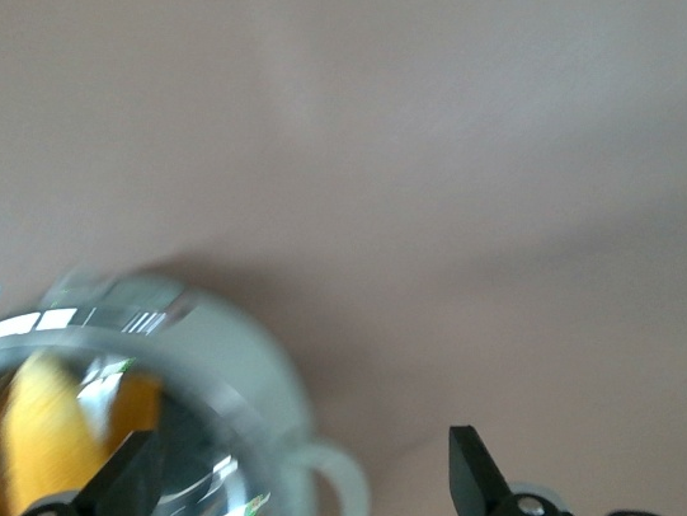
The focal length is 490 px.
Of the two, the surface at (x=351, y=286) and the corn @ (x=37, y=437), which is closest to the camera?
the corn @ (x=37, y=437)
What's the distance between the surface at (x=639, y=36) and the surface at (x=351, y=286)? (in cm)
around 28.0 centimetres
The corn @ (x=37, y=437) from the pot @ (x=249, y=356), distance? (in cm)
around 13.3 centimetres
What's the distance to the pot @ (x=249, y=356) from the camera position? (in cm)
around 34.5 centimetres
